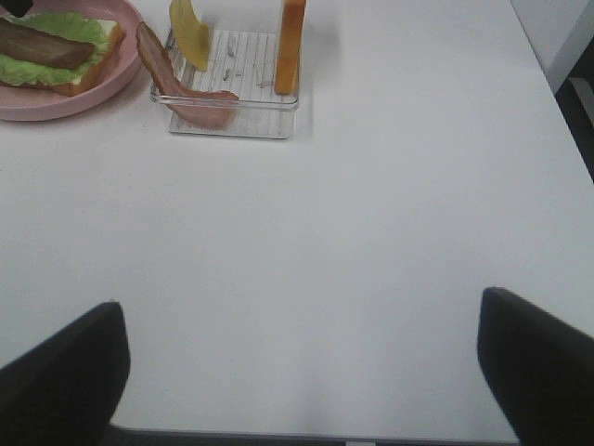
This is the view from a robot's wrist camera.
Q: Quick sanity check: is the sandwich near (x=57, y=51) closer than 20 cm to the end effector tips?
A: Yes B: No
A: B: No
